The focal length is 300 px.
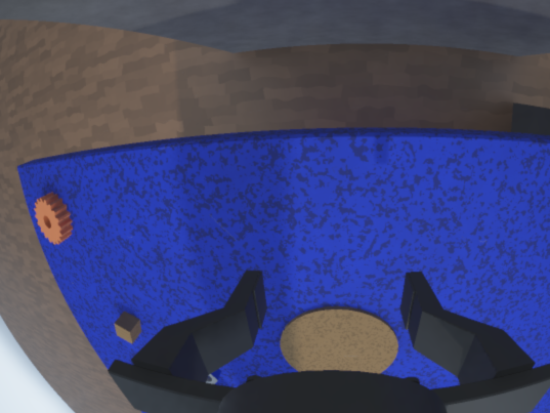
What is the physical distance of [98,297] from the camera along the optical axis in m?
0.30

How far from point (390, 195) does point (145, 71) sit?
1132 millimetres

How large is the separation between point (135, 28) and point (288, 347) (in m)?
0.54

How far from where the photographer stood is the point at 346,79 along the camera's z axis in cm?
85.3

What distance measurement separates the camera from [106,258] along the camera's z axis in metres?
0.26

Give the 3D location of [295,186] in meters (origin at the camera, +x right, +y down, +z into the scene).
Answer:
(0.013, -0.013, 0.188)

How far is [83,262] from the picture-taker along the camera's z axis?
0.917 feet

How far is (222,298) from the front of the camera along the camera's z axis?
242 millimetres

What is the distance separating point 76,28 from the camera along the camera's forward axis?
1000 millimetres

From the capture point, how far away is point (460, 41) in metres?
0.61

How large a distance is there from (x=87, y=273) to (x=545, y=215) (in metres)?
0.43

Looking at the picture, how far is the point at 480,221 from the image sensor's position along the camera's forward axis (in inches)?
6.52

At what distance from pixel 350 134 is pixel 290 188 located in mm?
51

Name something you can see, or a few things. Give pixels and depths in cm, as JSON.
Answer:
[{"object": "coaster", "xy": [339, 340], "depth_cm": 22.8}, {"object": "cube", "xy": [128, 327], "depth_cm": 27.3}, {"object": "gear", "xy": [56, 217], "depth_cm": 24.2}]

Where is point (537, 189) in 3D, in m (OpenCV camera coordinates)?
(0.178, -0.011, 0.146)
